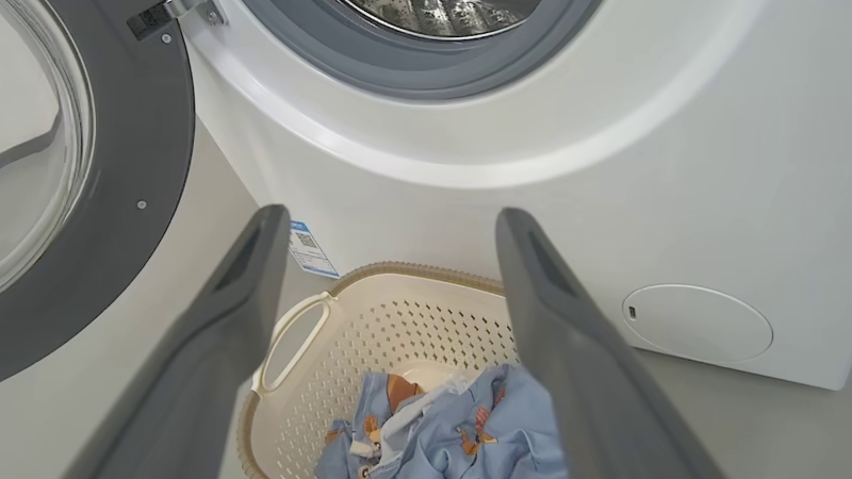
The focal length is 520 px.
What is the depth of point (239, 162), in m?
0.620
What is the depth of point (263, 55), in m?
0.497
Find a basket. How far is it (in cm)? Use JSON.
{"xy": [413, 321], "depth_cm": 55.9}
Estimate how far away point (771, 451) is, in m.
0.410
